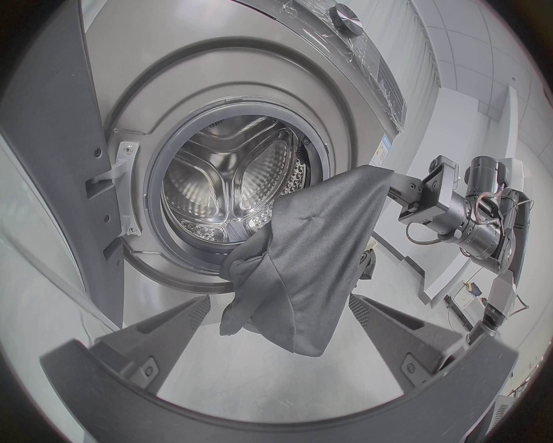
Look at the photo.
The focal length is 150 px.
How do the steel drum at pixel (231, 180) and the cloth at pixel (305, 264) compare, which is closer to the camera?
cloth
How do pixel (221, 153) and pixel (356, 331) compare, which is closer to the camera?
pixel (221, 153)
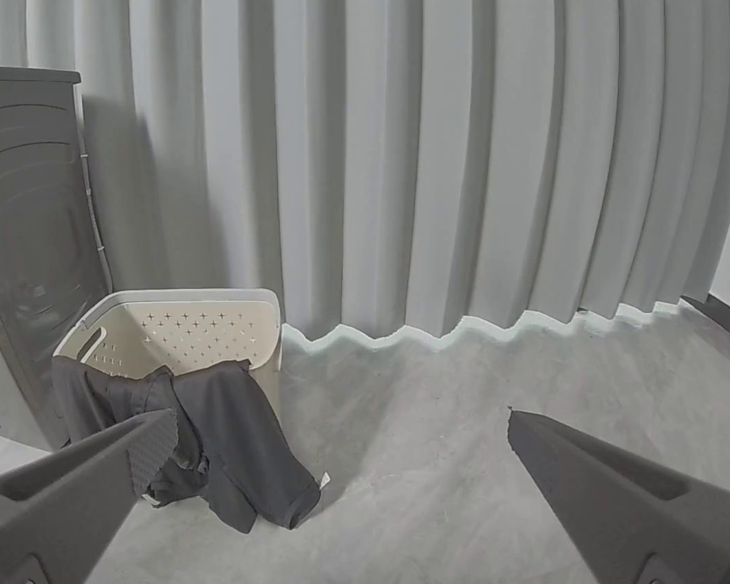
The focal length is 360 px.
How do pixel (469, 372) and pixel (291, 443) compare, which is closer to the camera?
pixel (291, 443)
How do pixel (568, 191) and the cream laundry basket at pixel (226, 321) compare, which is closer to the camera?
cream laundry basket at pixel (226, 321)
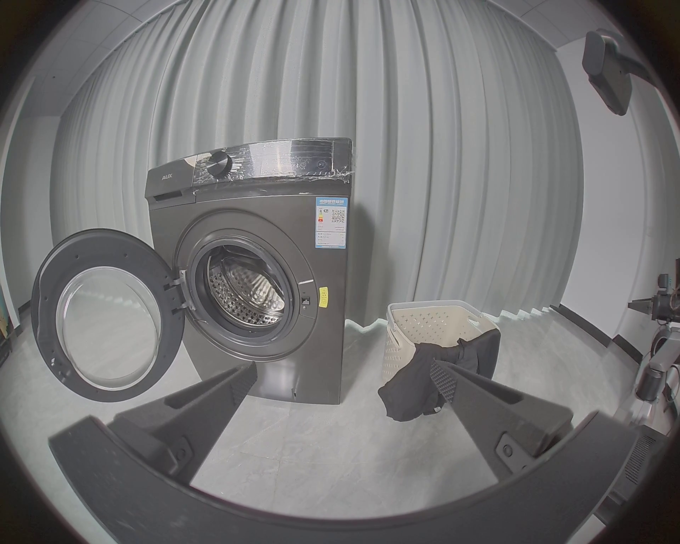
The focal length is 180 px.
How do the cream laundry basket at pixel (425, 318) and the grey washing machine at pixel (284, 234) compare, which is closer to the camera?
grey washing machine
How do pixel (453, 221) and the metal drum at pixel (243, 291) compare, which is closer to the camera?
metal drum at pixel (243, 291)
